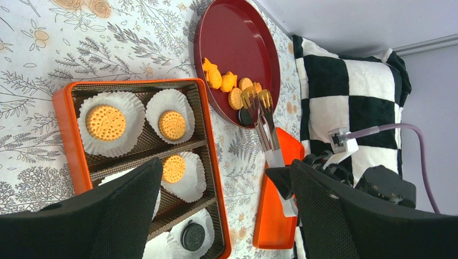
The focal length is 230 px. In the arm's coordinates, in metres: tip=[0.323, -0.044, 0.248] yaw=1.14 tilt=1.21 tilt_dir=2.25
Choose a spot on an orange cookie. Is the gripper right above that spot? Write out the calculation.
Orange cookie: pixel (105, 121)
Where the gripper would land: (93, 160)
Gap right in the image: about 0.008 m
Gap up in the image: about 0.050 m
Image right, in the arm's axes = (cos(yaw), sin(yaw)) = (cos(1.14), sin(1.14)) = (0.418, 0.909)
Image up, in the arm's axes = (-sin(yaw), cos(yaw)) = (-0.909, 0.418)
Move = gap right * image right + gap up * image up = 0.008 * (0.418, 0.909) + 0.050 * (-0.909, 0.418) = (-0.042, 0.028) m
Target = tip + move = (0.323, -0.044) + (-0.042, 0.028) = (0.281, -0.016) m
Distance to move = sqrt((-0.042)^2 + 0.028^2) = 0.050 m
Lined up (within 0.02 m)? 0.050 >= 0.02, so no
